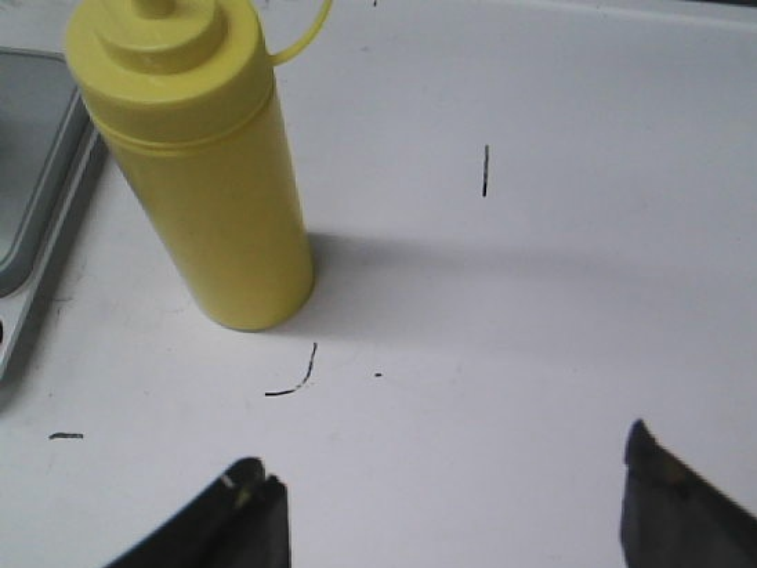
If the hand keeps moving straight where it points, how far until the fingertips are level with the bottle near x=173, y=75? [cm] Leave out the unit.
12.5
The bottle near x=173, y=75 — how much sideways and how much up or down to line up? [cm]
left: 8.5, then up: 6.6
